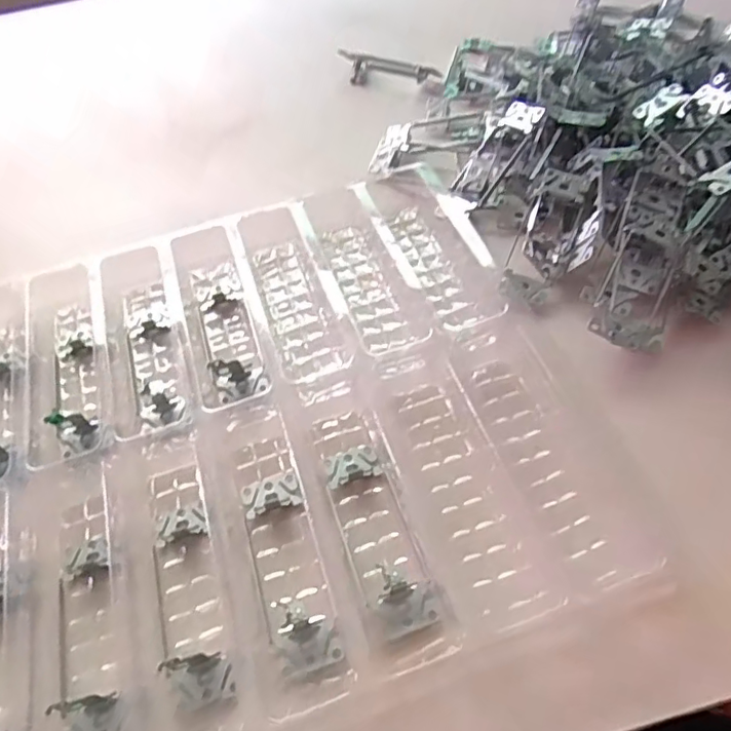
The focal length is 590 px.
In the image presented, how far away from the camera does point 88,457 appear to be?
0.369 m

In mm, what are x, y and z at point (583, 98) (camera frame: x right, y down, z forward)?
(170, -209, 462)

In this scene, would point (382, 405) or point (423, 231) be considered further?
point (423, 231)

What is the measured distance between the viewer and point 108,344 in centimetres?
41.8

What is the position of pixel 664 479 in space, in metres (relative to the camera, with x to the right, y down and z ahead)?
(0.169, 0.065, 0.338)

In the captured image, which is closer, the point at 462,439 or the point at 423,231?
the point at 462,439

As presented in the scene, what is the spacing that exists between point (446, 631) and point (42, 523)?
0.778ft

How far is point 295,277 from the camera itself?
0.439 metres

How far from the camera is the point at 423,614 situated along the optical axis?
0.305 metres

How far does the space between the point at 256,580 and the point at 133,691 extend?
0.076m

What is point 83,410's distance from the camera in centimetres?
38.7

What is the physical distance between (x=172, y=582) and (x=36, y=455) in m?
0.130

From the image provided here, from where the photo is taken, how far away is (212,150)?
58.5 centimetres

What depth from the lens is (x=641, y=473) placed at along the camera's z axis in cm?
34.2

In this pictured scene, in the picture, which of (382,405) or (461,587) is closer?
(461,587)

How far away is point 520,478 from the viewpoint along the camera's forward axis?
34.3 cm

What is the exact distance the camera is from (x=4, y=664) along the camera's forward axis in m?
0.303

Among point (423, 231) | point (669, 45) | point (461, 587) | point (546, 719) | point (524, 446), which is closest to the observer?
point (546, 719)

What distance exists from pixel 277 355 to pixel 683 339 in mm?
267

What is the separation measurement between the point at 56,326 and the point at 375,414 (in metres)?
0.247

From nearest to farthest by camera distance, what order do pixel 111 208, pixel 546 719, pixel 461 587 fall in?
1. pixel 546 719
2. pixel 461 587
3. pixel 111 208

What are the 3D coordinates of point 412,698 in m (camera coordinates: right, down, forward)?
(0.022, 0.158, 0.284)

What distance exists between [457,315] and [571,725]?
0.805 feet
